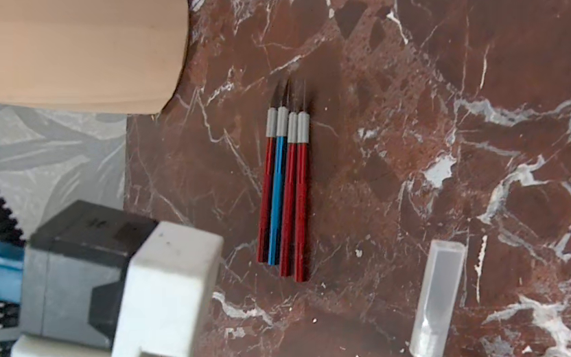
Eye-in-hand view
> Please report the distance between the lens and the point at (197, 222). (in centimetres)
49.9 centimetres
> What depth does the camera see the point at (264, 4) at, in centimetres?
41.9 centimetres
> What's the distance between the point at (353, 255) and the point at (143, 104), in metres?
0.346 metres
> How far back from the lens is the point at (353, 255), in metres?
0.298 metres
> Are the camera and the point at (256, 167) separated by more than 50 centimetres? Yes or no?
No
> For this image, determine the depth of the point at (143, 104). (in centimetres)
56.3 centimetres
